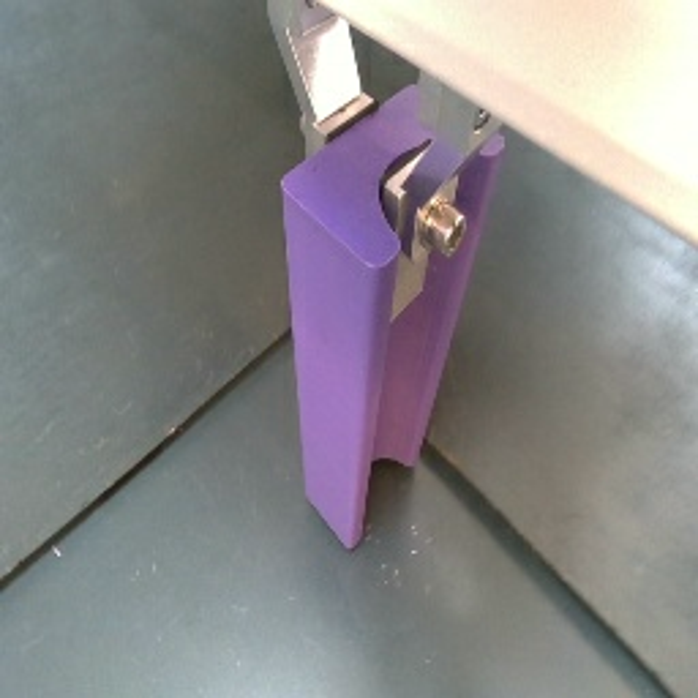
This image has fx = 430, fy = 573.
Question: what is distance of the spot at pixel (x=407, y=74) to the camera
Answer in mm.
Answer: The depth is 269 millimetres.

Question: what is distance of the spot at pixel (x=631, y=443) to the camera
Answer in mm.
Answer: The depth is 195 millimetres.

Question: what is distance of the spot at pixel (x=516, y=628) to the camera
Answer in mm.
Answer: The depth is 206 millimetres.

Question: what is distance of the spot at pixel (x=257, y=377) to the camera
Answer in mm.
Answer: The depth is 280 millimetres.

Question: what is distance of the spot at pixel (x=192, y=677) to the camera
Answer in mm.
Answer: The depth is 197 millimetres.

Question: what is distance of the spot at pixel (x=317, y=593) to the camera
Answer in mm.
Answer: The depth is 215 millimetres.

